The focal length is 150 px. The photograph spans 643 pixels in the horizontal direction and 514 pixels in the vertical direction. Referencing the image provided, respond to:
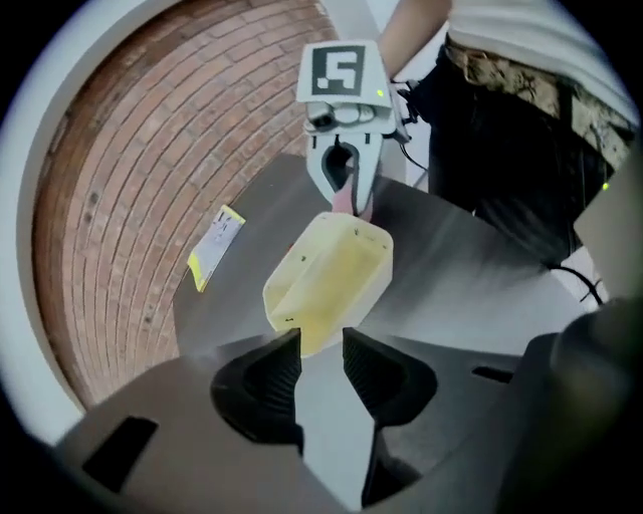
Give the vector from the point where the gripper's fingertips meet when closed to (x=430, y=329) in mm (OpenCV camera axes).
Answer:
(125, 40, 44)

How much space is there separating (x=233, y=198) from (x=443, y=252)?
2.124ft

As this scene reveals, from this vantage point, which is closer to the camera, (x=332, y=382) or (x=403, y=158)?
(x=332, y=382)

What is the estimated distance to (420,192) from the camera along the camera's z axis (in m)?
0.22

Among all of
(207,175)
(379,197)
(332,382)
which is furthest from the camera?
(207,175)

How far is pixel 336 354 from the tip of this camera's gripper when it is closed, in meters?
0.12

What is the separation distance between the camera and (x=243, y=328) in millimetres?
279

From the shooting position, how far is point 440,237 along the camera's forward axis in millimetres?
186

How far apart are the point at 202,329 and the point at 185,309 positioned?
18.0 centimetres

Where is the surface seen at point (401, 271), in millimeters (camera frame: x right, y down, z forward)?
(108, 23, 196)

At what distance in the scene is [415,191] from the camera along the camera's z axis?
22.6 cm

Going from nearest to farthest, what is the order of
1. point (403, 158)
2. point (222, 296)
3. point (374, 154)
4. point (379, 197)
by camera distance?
point (374, 154) → point (379, 197) → point (222, 296) → point (403, 158)

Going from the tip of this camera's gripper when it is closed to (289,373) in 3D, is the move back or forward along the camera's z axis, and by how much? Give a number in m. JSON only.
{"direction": "back", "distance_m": 0.031}

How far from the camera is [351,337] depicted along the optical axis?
0.287 ft

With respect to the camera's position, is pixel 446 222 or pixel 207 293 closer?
pixel 446 222

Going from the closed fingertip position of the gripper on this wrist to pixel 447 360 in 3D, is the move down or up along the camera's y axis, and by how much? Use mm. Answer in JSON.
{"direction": "down", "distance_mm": 71}

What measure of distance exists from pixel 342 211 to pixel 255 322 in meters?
0.26

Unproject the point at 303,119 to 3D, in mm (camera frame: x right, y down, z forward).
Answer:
(-79, -547, 492)

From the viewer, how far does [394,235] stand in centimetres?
21.8

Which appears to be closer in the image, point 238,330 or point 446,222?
point 446,222

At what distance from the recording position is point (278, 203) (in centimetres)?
37.7

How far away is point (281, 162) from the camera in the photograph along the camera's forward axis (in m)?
0.47

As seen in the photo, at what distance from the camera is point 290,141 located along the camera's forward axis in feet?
1.70

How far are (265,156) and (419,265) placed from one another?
0.61 m

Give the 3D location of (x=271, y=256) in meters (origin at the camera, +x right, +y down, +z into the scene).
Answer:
(-0.110, 0.004, 0.315)

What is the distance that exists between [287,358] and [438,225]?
0.25 metres

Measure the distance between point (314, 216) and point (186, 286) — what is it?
0.59 metres
